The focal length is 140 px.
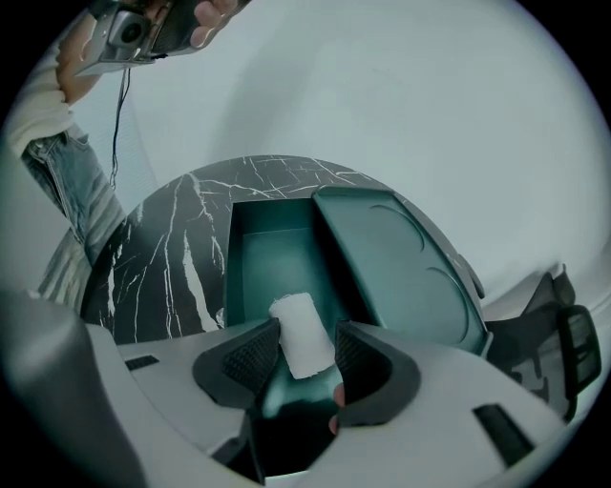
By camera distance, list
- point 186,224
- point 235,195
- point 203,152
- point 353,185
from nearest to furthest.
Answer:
1. point 186,224
2. point 235,195
3. point 353,185
4. point 203,152

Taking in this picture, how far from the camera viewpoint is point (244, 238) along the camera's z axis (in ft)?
0.606

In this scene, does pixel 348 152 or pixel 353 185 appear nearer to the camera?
pixel 353 185

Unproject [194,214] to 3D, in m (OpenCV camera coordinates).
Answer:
(-0.182, -0.050, 0.197)

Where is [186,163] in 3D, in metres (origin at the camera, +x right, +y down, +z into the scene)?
(-0.469, -0.325, 0.423)

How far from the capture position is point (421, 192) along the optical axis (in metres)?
0.488

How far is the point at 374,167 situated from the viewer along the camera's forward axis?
0.504m

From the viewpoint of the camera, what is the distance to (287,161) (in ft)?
1.224

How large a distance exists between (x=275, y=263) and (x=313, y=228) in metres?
0.077

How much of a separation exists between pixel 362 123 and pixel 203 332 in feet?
2.199

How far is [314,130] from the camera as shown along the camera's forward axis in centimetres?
46.4

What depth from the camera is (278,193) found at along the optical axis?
26.6 cm

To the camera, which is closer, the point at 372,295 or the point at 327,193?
the point at 372,295

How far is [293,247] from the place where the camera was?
0.621 feet

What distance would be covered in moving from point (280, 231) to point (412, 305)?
0.176 metres

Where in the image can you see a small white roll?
(298,328)

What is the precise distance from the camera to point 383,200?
182mm

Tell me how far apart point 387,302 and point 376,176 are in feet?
1.933

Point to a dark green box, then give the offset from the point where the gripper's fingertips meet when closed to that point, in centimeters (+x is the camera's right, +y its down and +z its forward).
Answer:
[263,253], offset (-4.6, -4.3, 7.1)
